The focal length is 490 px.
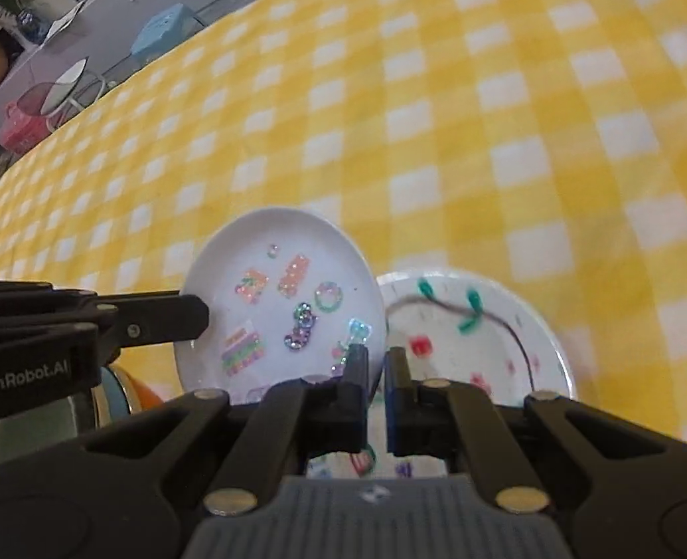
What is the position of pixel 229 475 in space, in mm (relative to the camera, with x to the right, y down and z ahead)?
(-16, 27, 64)

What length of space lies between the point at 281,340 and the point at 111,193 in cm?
39.2

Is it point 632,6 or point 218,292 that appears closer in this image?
point 218,292

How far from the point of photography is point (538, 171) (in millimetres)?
257

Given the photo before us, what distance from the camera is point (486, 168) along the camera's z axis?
0.274 metres

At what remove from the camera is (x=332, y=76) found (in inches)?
14.95

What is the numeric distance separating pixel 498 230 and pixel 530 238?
0.018 metres

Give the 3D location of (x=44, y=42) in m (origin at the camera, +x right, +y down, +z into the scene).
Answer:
(-1.339, -0.994, 1.715)

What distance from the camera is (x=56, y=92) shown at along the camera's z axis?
5.013 feet

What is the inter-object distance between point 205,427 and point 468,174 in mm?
236

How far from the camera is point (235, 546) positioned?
0.050 metres

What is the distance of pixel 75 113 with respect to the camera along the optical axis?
1.571 m

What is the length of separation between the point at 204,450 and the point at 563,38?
33.0 centimetres

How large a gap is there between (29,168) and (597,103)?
0.799 meters

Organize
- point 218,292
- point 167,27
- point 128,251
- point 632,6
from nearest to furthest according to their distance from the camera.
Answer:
point 218,292
point 632,6
point 128,251
point 167,27

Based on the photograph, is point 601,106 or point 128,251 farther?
point 128,251

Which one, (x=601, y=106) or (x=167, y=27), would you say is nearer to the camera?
(x=601, y=106)

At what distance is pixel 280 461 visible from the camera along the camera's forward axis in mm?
69

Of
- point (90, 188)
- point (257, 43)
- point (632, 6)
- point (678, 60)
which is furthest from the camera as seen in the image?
point (90, 188)

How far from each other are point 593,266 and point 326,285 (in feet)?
0.445

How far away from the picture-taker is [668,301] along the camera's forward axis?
19.5 centimetres

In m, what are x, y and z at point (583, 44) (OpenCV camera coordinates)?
(0.158, -0.154, 0.276)

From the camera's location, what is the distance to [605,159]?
23.9cm
